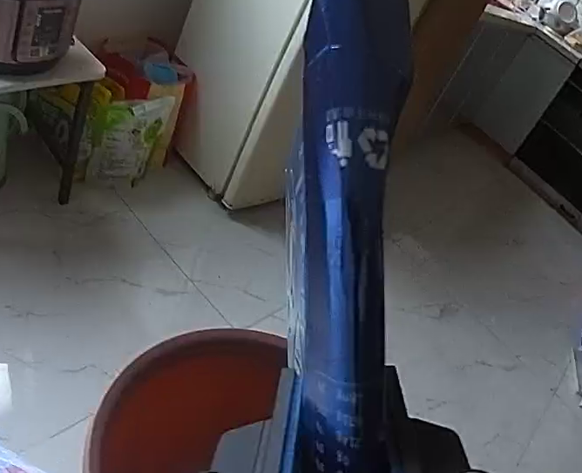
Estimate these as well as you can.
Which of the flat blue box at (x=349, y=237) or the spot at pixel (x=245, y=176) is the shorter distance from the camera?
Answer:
flat blue box at (x=349, y=237)
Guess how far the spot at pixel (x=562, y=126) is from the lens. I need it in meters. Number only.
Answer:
2.65
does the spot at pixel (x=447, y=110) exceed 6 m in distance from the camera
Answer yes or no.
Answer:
No.
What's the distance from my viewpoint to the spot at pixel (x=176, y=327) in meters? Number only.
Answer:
1.28
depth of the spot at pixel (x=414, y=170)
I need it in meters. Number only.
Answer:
2.39
